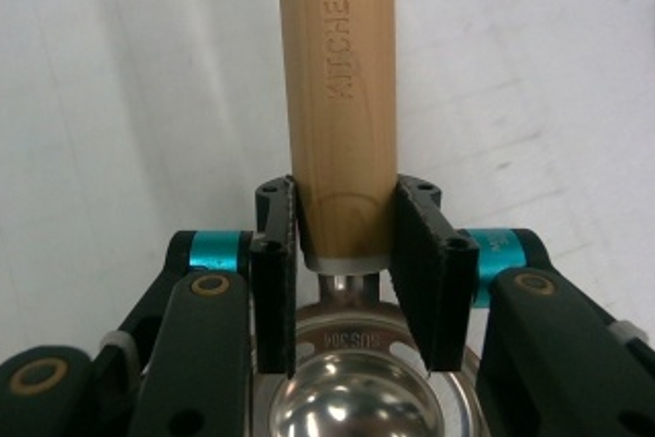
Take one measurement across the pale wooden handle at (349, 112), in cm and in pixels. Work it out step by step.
True size ≈ 2.1 cm
Edges: (289, 114), (395, 111)
Apparent size = sqrt((395 - 289)^2 + (114 - 111)^2) = 106 px
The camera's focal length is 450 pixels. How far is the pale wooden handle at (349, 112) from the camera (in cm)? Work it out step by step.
Distance = focal length * true size / apparent size = 450 * 2.1 / 106 = 8.9 cm
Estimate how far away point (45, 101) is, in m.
0.129
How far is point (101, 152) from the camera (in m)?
0.128
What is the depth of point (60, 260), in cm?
12.2
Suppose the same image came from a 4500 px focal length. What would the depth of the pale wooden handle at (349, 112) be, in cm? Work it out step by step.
Distance = focal length * true size / apparent size = 4500 * 2.1 / 106 = 89.2 cm
